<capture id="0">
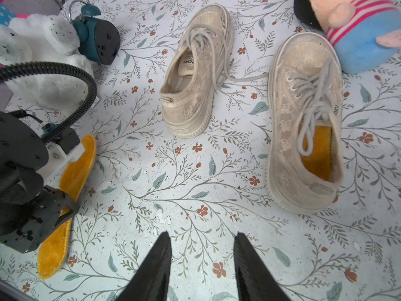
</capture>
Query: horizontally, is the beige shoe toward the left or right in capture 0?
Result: right
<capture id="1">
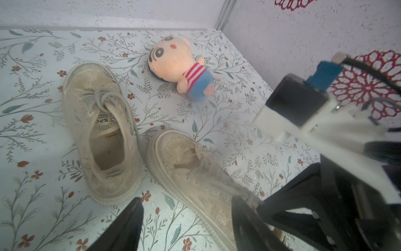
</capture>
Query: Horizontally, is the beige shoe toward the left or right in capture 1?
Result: left
